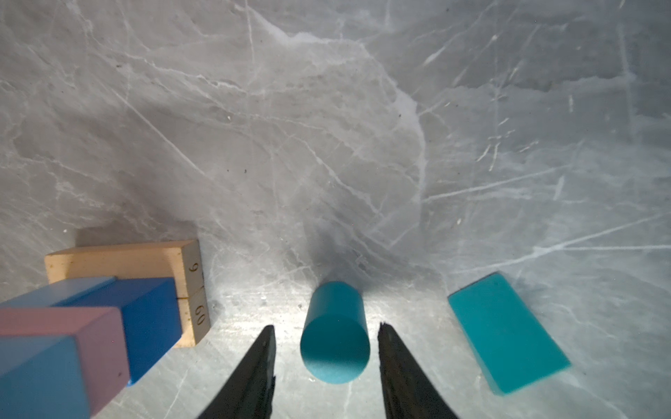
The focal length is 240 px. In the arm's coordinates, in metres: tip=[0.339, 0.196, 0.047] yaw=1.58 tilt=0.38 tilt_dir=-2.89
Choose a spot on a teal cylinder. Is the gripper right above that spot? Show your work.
Teal cylinder: pixel (336, 333)
Where the gripper would land: (326, 330)
Gap right in the image ≈ 0.004 m
Gap up in the image ≈ -0.002 m
Image right, in the arm's axes = (cos(yaw), sin(yaw)) = (cos(1.58), sin(1.58)) = (-0.009, 1.000)
Image up, in the arm's axes = (-sin(yaw), cos(yaw)) = (-1.000, -0.009)
Move = gap right × image right + gap up × image up = 0.004 × (-0.009, 1.000) + (-0.002) × (-1.000, -0.009) = (0.002, 0.004) m
New position = tip + move = (0.339, 0.196) + (0.002, 0.004) = (0.341, 0.200) m
Distance to move = √(0.002² + 0.004²) = 0.004 m
Lined up (within 0.02 m)? 0.004 < 0.02, so yes
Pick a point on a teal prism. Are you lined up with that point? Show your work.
Teal prism: pixel (506, 332)
Where the gripper would land: (326, 330)
Gap right in the image ≈ 0.082 m
Gap up in the image ≈ -0.007 m
Image right, in the arm's axes = (cos(yaw), sin(yaw)) = (cos(1.58), sin(1.58)) = (-0.009, 1.000)
Image up, in the arm's axes = (-sin(yaw), cos(yaw)) = (-1.000, -0.009)
Move = gap right × image right + gap up × image up = 0.082 × (-0.009, 1.000) + (-0.007) × (-1.000, -0.009) = (0.006, 0.082) m
New position = tip + move = (0.339, 0.196) + (0.006, 0.082) = (0.345, 0.278) m
Distance to move = √(0.006² + 0.082²) = 0.082 m
Lined up (within 0.02 m)? 0.082 ≥ 0.02, so no
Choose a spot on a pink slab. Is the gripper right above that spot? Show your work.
Pink slab: pixel (61, 326)
Where the gripper would land: (326, 330)
Gap right in the image ≈ -0.083 m
Gap up in the image ≈ 0.015 m
Image right, in the arm's axes = (cos(yaw), sin(yaw)) = (cos(1.58), sin(1.58)) = (-0.009, 1.000)
Image up, in the arm's axes = (-sin(yaw), cos(yaw)) = (-1.000, -0.009)
Move = gap right × image right + gap up × image up = -0.083 × (-0.009, 1.000) + 0.015 × (-1.000, -0.009) = (-0.014, -0.083) m
New position = tip + move = (0.339, 0.196) + (-0.014, -0.083) = (0.325, 0.113) m
Distance to move = √((-0.014)² + (-0.083)²) = 0.084 m
Lined up (within 0.02 m)? 0.084 ≥ 0.02, so no
